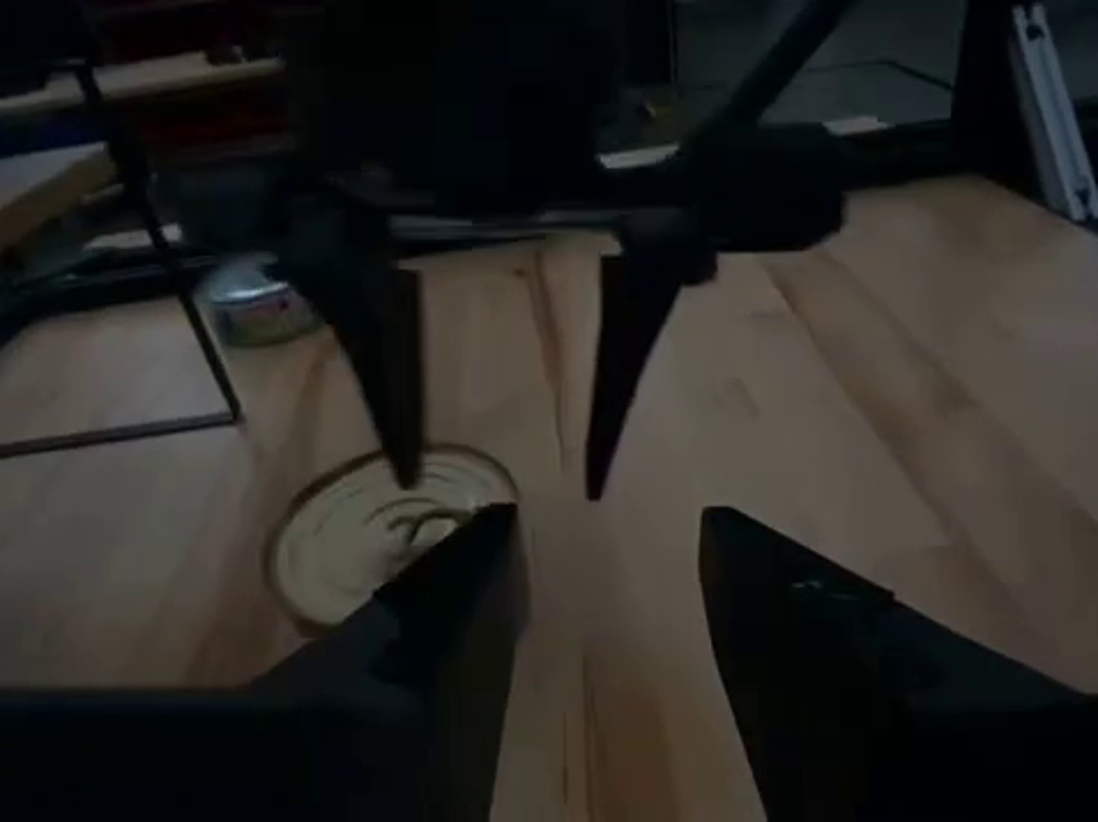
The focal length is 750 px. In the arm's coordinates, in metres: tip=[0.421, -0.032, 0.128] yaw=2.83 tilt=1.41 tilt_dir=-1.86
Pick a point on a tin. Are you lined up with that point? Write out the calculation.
Tin: pixel (362, 546)
Going straight down, the gripper lands: below the picture
Offset right in the picture ≈ -0.103 m
Offset up in the picture ≈ 0.151 m
Picture right, in the arm's axes = (cos(yaw), sin(yaw)) = (cos(2.83), sin(2.83)) = (-0.952, 0.307)
Picture up, in the arm's axes = (-sin(yaw), cos(yaw)) = (-0.307, -0.952)
Move = offset right × picture right + offset up × picture up = -0.103 × (-0.952, 0.307) + 0.151 × (-0.307, -0.952) = (0.052, -0.175) m
Goal = tip + move = (0.421, -0.032) + (0.052, -0.175) = (0.473, -0.207) m
Distance to move = √(0.052² + (-0.175)²) = 0.183 m
Lined up (within 0.02 m)? 0.183 ≥ 0.02, so no
